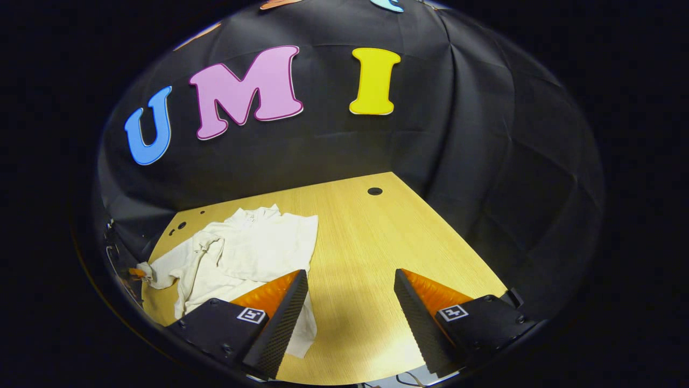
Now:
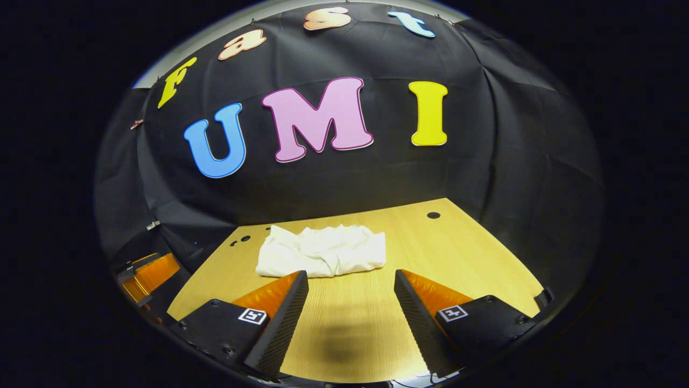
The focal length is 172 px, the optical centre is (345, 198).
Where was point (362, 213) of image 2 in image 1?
[295, 191]
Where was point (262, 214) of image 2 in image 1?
[195, 197]
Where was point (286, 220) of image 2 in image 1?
[219, 201]
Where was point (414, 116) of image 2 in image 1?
[355, 82]
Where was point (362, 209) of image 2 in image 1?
[295, 188]
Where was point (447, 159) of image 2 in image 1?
[393, 131]
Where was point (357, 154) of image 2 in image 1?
[284, 125]
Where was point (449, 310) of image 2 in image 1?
on the gripper
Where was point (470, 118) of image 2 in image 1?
[422, 89]
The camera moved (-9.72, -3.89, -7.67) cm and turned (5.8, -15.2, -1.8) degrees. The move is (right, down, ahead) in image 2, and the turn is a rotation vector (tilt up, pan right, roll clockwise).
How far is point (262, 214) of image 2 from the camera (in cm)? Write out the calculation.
Match in image 1: (195, 197)
Lens distortion: too large to triangulate
Estimated depth ≈ 78.1 cm
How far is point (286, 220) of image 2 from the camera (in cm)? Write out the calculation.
Match in image 1: (219, 201)
Lens distortion: too large to triangulate
Estimated depth ≈ 80.7 cm
